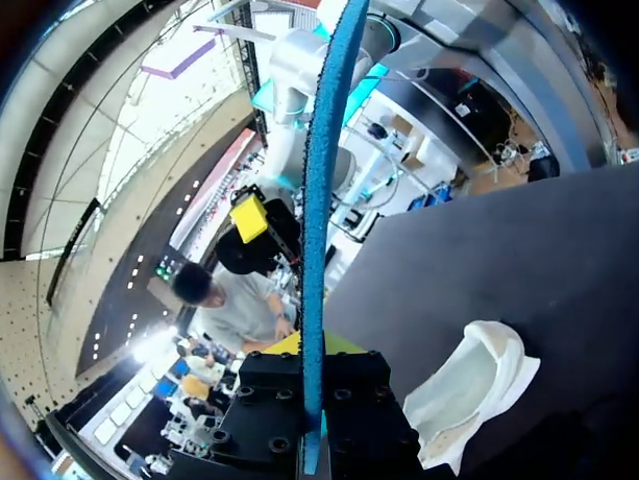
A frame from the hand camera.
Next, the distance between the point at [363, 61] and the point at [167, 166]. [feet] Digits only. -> 20.4
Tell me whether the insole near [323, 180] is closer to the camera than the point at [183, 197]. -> yes
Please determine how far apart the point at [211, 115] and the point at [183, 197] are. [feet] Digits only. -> 8.6
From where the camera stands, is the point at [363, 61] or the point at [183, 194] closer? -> point at [363, 61]
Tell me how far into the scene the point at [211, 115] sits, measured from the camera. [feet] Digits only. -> 15.9
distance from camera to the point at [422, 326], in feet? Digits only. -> 1.3
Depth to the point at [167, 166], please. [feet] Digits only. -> 15.2
